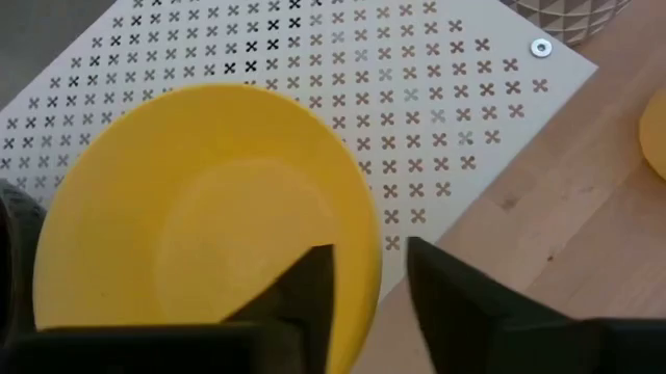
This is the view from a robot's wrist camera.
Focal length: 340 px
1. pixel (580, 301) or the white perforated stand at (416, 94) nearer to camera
white perforated stand at (416, 94)
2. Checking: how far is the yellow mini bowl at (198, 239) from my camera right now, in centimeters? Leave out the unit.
13.8
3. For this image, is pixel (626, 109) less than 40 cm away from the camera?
yes
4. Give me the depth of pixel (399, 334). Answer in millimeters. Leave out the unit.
261
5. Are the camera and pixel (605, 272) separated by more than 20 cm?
yes
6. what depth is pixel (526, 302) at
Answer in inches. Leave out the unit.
2.5
